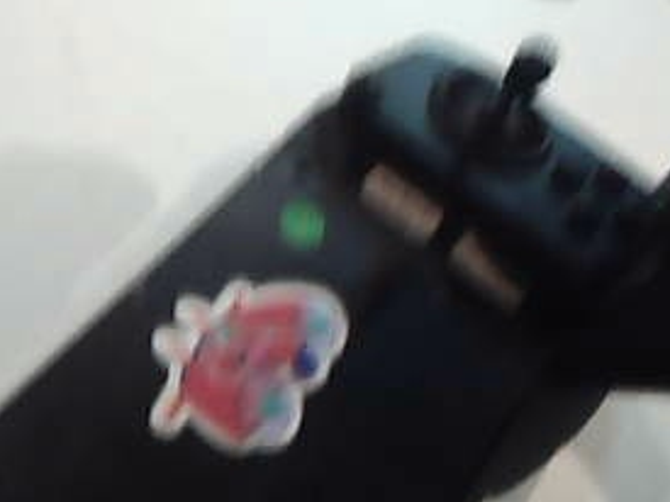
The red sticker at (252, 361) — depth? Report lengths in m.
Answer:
approx. 0.220m
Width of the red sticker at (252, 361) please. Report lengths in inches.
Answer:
approx. 1.4in
